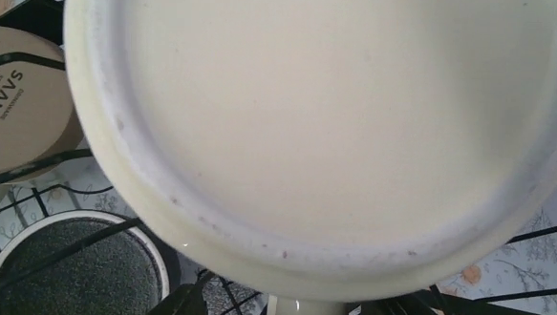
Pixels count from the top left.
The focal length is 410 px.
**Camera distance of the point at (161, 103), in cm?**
6.8 centimetres

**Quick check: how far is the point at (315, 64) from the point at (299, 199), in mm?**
24 millimetres

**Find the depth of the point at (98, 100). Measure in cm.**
6.5 centimetres

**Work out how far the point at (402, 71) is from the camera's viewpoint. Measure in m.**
0.073 metres

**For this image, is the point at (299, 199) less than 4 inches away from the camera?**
yep

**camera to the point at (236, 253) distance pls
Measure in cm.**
6.3 centimetres

